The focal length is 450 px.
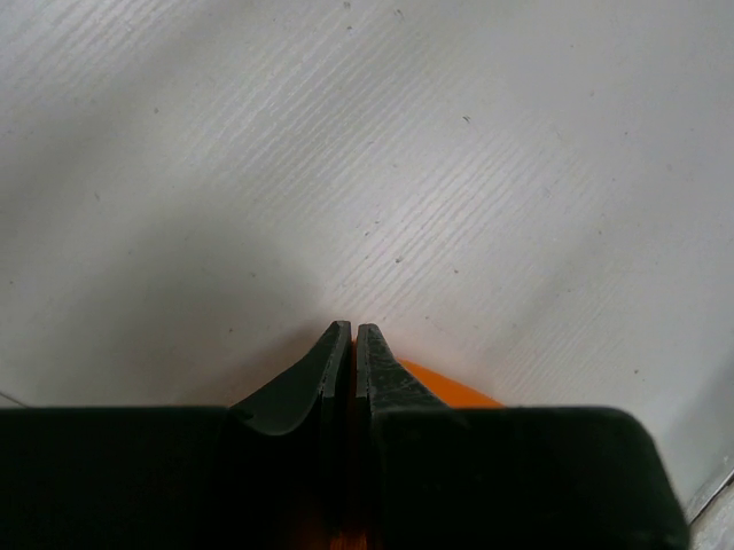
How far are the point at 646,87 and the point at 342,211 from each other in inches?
6.02

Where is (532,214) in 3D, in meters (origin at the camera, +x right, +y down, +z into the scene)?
(0.071, -0.029, 0.196)

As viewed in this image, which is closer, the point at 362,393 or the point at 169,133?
the point at 362,393

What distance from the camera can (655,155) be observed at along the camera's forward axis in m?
0.214

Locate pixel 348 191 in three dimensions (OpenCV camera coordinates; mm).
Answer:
(-8, -32, 161)

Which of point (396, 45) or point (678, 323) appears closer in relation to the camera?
point (396, 45)

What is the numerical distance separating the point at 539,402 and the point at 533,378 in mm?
17

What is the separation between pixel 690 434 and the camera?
29.7cm

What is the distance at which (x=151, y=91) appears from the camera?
129 mm

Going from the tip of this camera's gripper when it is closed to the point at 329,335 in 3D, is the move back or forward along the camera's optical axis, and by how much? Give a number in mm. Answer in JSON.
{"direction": "back", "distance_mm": 22}

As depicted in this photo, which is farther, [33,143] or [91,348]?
[91,348]

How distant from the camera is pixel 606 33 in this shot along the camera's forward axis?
0.603 feet

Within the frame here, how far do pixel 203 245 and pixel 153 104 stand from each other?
0.044 m

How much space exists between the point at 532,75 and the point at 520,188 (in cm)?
4.4

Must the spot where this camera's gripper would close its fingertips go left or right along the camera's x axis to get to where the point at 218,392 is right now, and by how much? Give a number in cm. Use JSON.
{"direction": "left", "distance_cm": 5.0}

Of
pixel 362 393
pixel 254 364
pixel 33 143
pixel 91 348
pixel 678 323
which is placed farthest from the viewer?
pixel 678 323

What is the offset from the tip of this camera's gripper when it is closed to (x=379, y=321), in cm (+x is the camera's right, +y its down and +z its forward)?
(0.9, 0.0, 3.2)

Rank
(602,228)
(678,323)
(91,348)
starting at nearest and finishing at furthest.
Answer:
(91,348), (602,228), (678,323)

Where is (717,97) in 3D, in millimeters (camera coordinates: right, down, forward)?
(171, -91, 219)

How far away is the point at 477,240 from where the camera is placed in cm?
18.8

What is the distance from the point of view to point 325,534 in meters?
0.082

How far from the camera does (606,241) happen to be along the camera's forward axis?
21.8cm

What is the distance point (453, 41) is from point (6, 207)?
0.151m

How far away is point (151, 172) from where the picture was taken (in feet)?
0.444

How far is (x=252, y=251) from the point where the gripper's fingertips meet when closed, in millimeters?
44

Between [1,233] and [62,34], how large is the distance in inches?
2.24

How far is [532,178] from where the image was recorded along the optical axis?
0.625 ft
